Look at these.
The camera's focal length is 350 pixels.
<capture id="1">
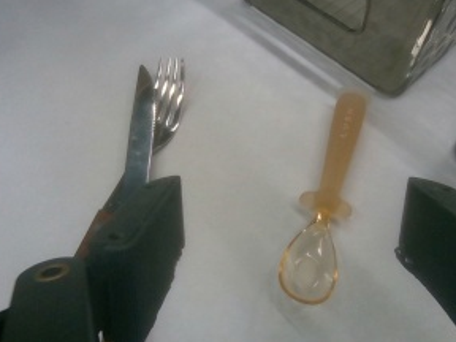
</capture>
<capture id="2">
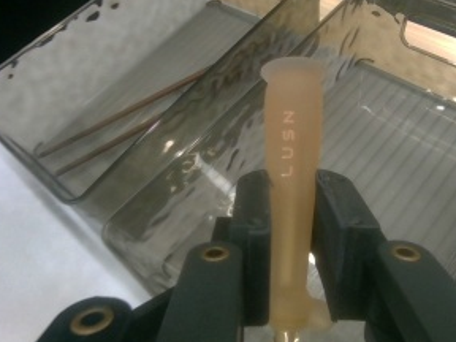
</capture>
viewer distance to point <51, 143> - 0.335 m
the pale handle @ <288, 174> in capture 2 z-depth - 0.081 m
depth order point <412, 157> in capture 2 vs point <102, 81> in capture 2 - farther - point <102, 81> in capture 2
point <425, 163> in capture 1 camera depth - 0.189 m
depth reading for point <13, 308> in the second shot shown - 0.264 m
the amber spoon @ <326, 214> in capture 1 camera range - 0.173 m
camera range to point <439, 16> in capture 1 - 0.163 m
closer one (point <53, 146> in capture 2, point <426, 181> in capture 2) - point <426, 181> in capture 2
